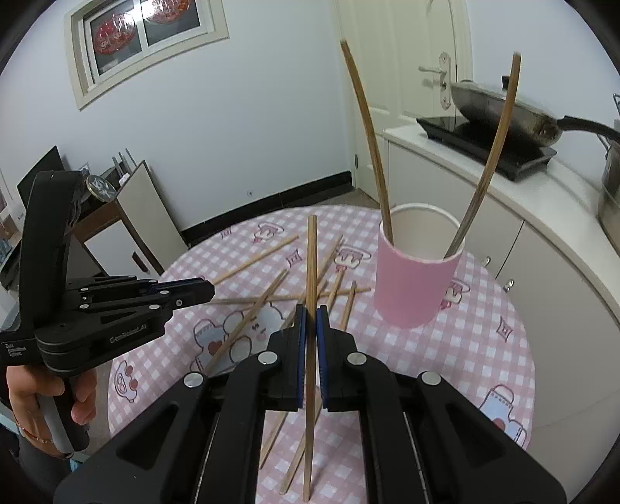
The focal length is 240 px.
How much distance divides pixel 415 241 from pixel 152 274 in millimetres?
1172

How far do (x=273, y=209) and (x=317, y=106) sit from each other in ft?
2.675

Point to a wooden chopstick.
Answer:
[311,256]

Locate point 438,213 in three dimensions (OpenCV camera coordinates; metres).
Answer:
(0.128, -0.040, 0.211)

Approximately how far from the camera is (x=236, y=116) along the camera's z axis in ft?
4.151

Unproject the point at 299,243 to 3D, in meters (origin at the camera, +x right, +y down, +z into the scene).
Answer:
(-0.014, -0.015, 0.371)

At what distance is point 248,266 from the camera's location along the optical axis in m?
0.351

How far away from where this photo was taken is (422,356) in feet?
0.704

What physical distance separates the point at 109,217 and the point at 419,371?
3.716ft

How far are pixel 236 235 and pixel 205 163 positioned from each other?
4.047ft

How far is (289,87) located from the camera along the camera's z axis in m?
1.255

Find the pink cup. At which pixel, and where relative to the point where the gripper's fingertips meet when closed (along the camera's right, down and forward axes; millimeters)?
[411, 287], offset (88, -7, 65)

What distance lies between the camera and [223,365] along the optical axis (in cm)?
24.0

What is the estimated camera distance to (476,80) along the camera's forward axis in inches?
20.95

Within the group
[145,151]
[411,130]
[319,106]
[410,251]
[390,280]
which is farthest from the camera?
[319,106]

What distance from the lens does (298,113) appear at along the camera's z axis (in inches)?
54.64

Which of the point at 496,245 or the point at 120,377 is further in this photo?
the point at 496,245

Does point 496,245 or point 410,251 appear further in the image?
point 496,245

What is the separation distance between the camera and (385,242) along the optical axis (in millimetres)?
190
